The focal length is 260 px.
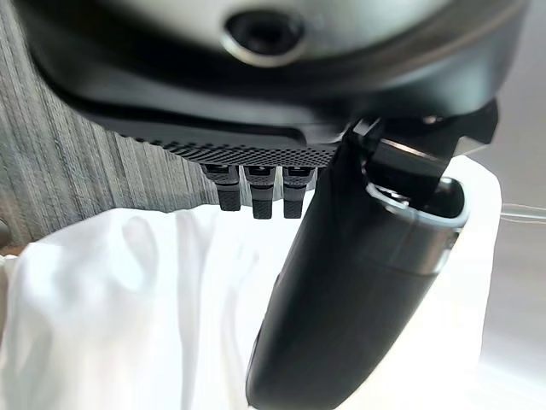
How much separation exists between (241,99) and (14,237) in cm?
72.5

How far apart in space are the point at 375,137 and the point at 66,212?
2.368ft

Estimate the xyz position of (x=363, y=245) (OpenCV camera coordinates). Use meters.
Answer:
(0.022, 0.009, 0.074)

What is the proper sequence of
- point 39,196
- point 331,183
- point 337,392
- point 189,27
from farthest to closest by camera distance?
point 39,196, point 337,392, point 331,183, point 189,27

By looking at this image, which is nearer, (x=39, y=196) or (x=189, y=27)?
(x=189, y=27)

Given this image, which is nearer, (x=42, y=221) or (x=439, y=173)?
(x=439, y=173)

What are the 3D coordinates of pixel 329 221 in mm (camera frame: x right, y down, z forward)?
(13, 2, 77)

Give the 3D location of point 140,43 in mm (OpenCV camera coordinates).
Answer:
(-26, -30, 46)

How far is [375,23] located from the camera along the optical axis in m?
0.04

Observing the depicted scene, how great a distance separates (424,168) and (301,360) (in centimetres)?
7.5

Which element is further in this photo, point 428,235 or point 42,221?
point 42,221

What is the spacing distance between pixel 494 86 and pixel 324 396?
108 mm

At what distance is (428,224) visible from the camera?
60 millimetres

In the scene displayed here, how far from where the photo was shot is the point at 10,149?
50.5 centimetres

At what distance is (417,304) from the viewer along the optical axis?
8.0cm

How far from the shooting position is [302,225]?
0.09m

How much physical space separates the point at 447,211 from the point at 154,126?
7.5cm

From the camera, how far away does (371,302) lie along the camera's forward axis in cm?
7.9

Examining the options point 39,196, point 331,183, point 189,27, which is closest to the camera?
point 189,27

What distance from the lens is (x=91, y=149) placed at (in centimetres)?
59.0

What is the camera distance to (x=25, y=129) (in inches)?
20.30

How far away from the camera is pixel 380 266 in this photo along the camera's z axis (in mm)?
74

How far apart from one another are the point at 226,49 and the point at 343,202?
44 mm
